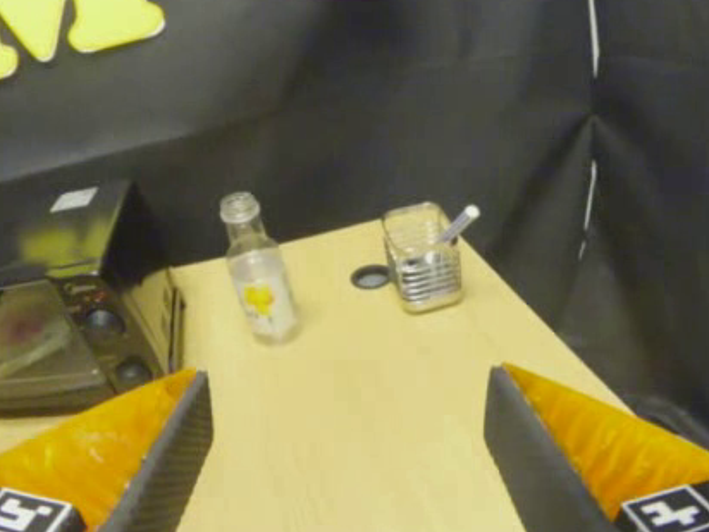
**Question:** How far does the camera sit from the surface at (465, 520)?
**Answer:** Roughly 38.1 centimetres

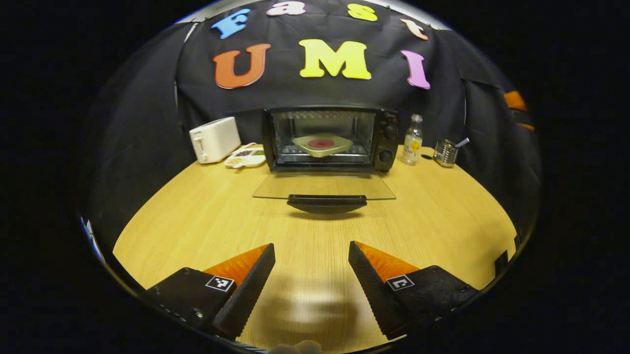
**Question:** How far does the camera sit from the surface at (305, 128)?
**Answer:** Roughly 53.9 centimetres

